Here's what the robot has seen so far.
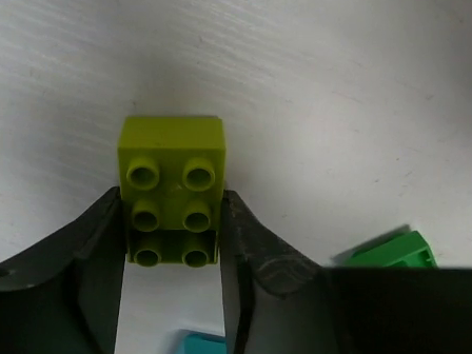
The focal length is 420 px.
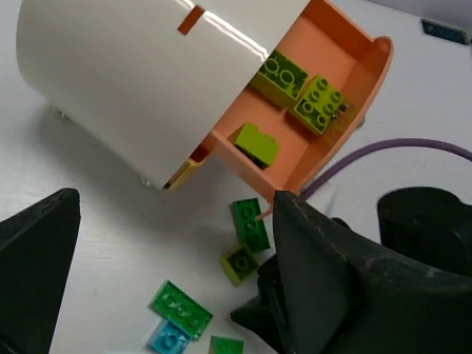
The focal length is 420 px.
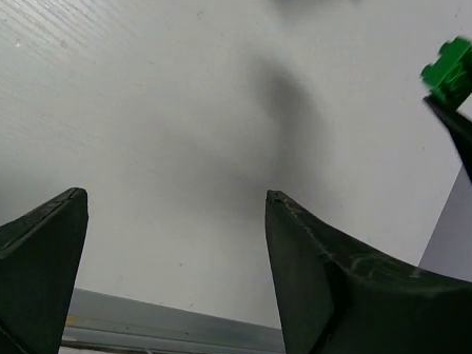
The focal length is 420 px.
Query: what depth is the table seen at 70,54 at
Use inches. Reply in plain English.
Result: Close to 8.7 in.
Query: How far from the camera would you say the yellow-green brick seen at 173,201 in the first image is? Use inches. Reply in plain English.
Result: About 5.1 in.
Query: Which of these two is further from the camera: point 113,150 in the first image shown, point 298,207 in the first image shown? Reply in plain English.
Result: point 298,207 in the first image shown
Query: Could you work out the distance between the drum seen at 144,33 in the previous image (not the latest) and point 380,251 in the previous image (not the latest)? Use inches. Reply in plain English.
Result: I get 9.0 in.
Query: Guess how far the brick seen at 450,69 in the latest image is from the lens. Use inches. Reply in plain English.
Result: Around 10.1 in.
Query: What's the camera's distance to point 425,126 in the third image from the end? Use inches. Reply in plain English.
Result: Roughly 5.9 in from the viewpoint.
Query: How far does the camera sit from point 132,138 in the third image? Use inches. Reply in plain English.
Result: The camera is 10.5 in from point 132,138 in the third image.
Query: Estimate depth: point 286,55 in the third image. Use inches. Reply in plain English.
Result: Approximately 13.8 in.
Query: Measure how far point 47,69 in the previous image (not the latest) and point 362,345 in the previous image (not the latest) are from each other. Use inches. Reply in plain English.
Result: Somewhere around 12.2 in.
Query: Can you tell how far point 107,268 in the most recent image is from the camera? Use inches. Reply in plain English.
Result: Its depth is about 11.1 in.
